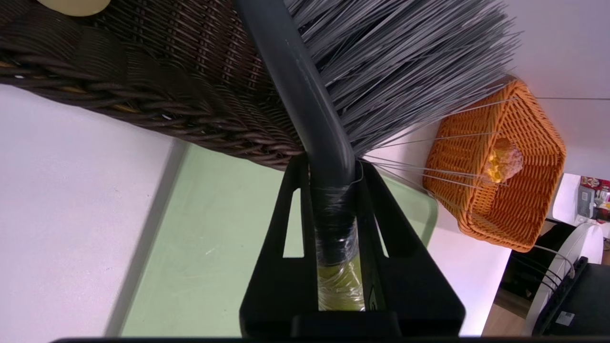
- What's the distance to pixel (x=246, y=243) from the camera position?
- 29.4 cm
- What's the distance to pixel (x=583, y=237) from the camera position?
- 101.6 cm
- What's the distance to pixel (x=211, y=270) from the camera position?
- 27.8 cm
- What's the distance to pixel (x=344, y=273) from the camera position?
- 12.6 cm
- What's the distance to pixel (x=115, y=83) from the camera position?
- 12.7 cm
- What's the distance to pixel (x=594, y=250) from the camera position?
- 110.5 cm
